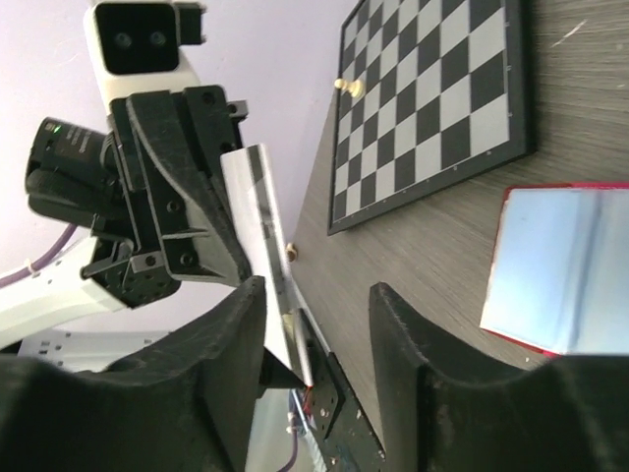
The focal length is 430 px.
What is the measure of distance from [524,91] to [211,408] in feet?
0.943

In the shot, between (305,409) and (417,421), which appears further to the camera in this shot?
(305,409)

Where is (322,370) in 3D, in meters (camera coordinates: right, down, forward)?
(0.011, 0.168, 0.532)

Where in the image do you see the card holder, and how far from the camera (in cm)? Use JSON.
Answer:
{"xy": [614, 265], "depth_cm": 21.8}

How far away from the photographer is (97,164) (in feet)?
0.950

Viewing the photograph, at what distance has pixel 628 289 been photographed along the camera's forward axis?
0.687 ft

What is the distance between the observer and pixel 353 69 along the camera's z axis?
553 millimetres

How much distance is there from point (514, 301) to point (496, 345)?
0.041 m

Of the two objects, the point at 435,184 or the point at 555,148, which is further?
the point at 435,184

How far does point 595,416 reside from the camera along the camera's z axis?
1.19 inches

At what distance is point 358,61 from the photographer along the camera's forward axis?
1.779 ft

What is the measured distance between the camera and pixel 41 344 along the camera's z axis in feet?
1.504

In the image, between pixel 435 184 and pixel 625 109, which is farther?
pixel 435 184

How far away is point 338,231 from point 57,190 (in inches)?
12.38

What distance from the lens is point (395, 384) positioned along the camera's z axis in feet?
0.273

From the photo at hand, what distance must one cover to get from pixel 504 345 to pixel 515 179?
4.60 inches

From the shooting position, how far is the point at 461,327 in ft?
1.076

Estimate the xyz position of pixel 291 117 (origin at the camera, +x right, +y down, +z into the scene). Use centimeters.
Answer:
(-3.9, -20.3, 73.2)
